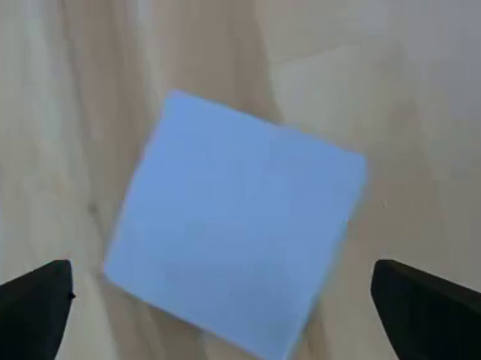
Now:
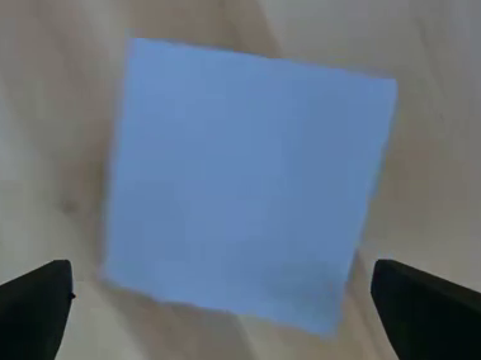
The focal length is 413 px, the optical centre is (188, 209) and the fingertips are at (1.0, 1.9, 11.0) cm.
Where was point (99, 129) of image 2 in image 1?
[134, 156]
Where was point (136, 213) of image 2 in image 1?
[143, 223]
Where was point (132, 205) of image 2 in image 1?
[142, 216]
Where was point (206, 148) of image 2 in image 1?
[209, 183]
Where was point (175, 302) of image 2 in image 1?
[154, 306]
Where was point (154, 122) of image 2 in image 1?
[174, 155]
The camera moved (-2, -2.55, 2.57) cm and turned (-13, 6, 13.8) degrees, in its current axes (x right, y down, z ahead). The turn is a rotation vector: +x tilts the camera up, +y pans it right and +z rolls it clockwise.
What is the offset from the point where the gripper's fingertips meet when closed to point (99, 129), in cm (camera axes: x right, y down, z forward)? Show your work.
Match in image 1: (134, 156)
Lens distortion: small
With the camera's turn undone = (134, 156) rotated by (13, -6, -13.8) degrees = (61, 76)
Shift in y = 76 − 129 = -53 px
Pixels from centre = 76 − 209 = -133 px
Depth = (focal length × move down − pixels from centre × move ahead) / shift = (413 × (-2.55) − (-133) × 2.57) / (-53) = (-1053.15 − (-341.81)) / (-53) = -711.34 / (-53) = 13.4 cm
Right of the camera = (x − centre x) × depth / focal length = (99 − 188) × 13.4 / 413 = -2.9 cm
Down from the camera = (y − centre y) × depth / focal length = (129 − 209) × 13.4 / 413 = -2.6 cm
Offset = (right, down, depth) − fingertips = (-2.9, -2.6, 13.4) − (1.0, 1.9, 11.0) = (-3.9, -4.5, 2.4) cm
Would the fingertips close on that exact spot? no
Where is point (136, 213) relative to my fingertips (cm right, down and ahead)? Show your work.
Match in image 1: (143, 223)
Lens distortion: small
With the camera's turn undone = (143, 223) rotated by (13, -6, -13.8) degrees = (91, 145)
Shift in y = 145 − 213 = -68 px
Pixels from centre = 145 − 209 = -64 px
Depth = (focal length × move down − pixels from centre × move ahead) / shift = (413 × (-2.55) − (-64) × 2.57) / (-68) = (-1053.15 − (-164.48)) / (-68) = -888.67 / (-68) = 13.1 cm
Right of the camera = (x − centre x) × depth / focal length = (136 − 188) × 13.1 / 413 = -1.6 cm
Down from the camera = (y − centre y) × depth / focal length = (213 − 209) × 13.1 / 413 = 0.1 cm
Offset = (right, down, depth) − fingertips = (-1.6, 0.1, 13.1) − (1.0, 1.9, 11.0) = (-2.6, -1.8, 2.1) cm
Would the fingertips close on that exact spot? no
